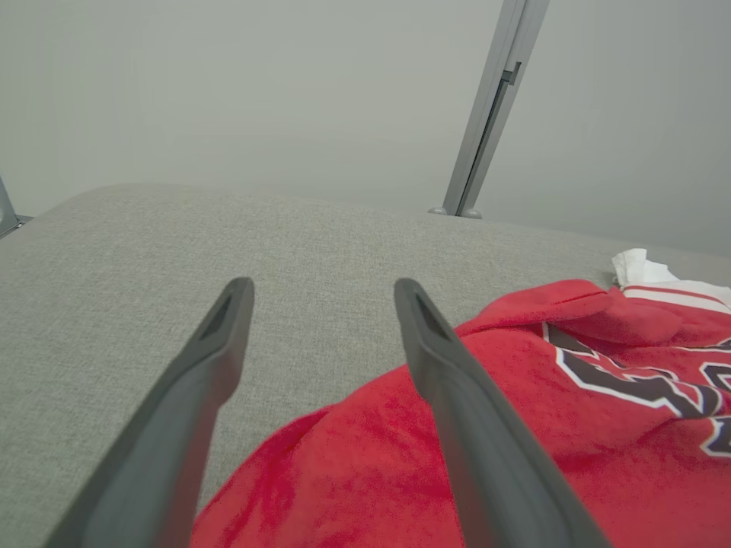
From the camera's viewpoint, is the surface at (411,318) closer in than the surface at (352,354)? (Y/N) Y
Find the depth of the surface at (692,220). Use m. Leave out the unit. 0.762
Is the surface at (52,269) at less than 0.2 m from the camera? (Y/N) N
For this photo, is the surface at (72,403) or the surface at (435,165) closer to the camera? surface at (72,403)
